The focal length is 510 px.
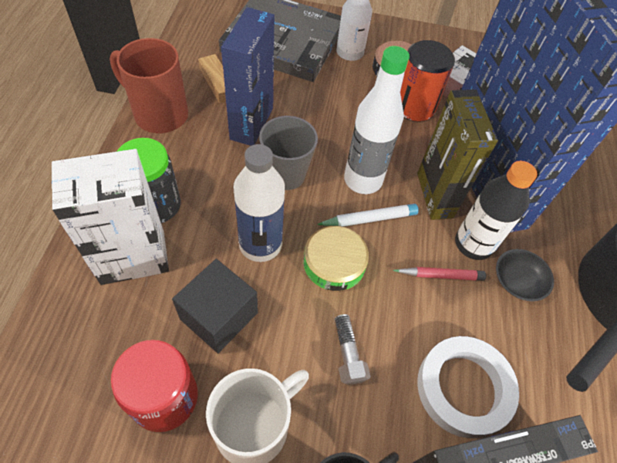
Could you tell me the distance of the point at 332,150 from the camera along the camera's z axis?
2.635ft

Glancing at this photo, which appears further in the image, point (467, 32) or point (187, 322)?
point (467, 32)

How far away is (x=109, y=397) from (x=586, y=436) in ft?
1.686

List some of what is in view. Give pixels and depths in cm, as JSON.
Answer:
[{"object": "bottle", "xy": [496, 212], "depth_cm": 62.3}, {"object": "box", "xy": [110, 215], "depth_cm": 53.9}, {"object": "bolt", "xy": [350, 353], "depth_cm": 60.6}]

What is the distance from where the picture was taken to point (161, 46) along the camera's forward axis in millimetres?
753

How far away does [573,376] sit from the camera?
0.514 meters

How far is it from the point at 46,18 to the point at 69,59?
274mm

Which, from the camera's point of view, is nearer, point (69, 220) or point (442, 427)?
point (69, 220)

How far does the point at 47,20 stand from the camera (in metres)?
2.047

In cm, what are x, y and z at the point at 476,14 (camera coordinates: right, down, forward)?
(75.0, -97.0, 226.9)

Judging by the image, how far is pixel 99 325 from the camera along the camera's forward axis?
24.74 inches

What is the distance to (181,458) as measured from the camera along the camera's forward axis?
0.556 meters

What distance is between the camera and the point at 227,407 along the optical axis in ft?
1.915

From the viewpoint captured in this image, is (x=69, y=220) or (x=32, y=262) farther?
(x=32, y=262)

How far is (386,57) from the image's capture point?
57.8 cm

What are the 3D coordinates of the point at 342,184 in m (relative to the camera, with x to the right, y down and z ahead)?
(0.052, -0.072, 0.769)

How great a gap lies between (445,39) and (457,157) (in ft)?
1.420

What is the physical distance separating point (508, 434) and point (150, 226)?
43.7 centimetres
